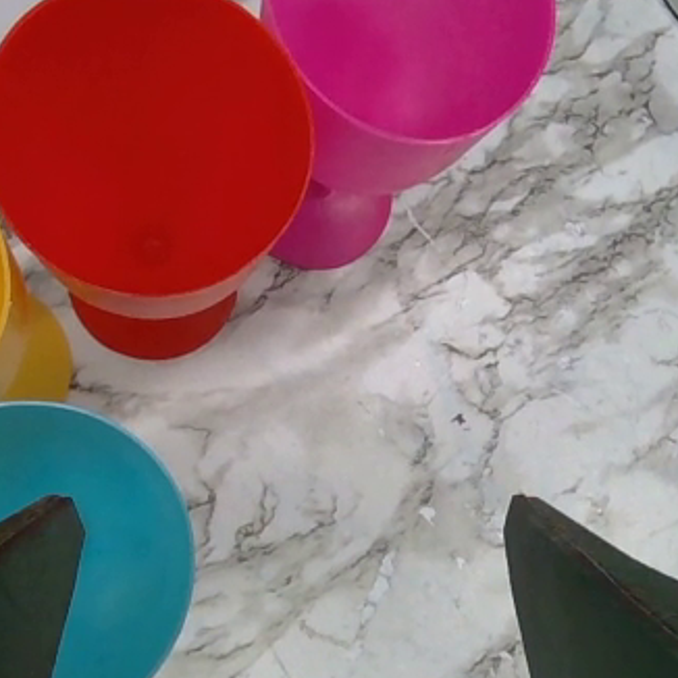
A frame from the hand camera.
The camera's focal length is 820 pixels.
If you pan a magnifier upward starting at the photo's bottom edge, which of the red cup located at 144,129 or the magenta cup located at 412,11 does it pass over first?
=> the red cup
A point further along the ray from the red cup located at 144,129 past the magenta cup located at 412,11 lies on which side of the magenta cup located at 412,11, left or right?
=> right
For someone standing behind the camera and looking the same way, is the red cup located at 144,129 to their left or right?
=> left
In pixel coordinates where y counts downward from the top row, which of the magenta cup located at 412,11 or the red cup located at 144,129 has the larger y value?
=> the red cup
